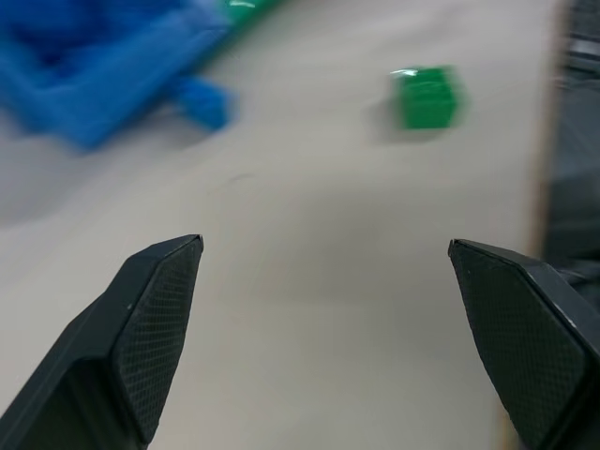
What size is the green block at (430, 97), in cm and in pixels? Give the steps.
Real size: about 3.4 cm
Edges: (396, 99), (456, 96)
Apparent size = sqrt((456 - 396)^2 + (99 - 96)^2) = 60 px
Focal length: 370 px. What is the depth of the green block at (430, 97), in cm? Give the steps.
Distance = focal length * real size / apparent size = 370 * 3.4 / 60 = 21.0 cm
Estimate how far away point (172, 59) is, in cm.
20.1
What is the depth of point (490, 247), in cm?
9.3
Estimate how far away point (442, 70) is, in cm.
21.7
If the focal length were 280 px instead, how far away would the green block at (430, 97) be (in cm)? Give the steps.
Distance = focal length * real size / apparent size = 280 * 3.4 / 60 = 15.9 cm
